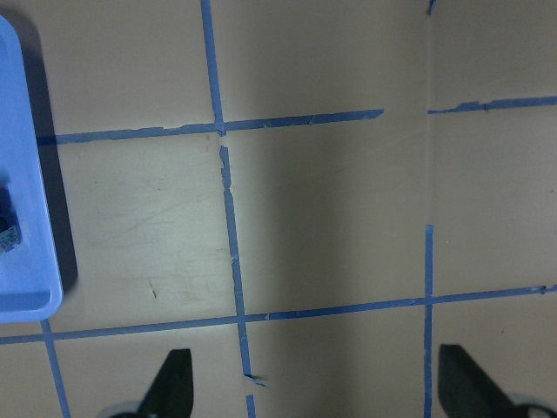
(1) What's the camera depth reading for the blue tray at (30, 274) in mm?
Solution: 477mm
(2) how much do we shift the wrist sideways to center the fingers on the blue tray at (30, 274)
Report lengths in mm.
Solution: 311mm left
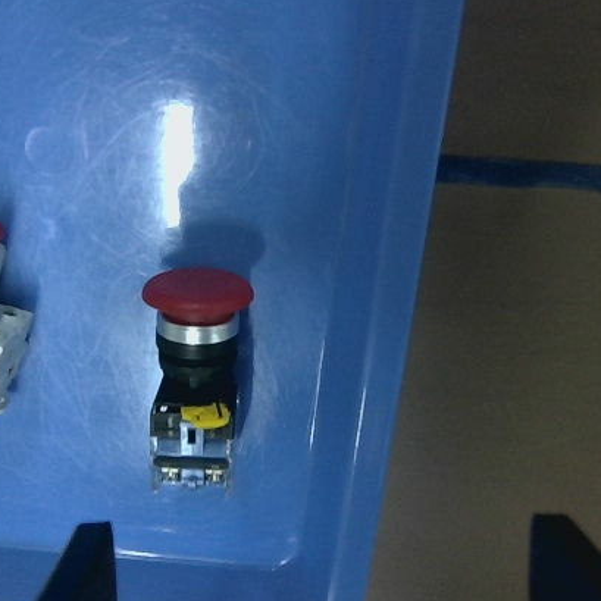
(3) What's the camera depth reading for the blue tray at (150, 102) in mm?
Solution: 203mm
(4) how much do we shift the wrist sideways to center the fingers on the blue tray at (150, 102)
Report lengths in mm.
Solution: 46mm left
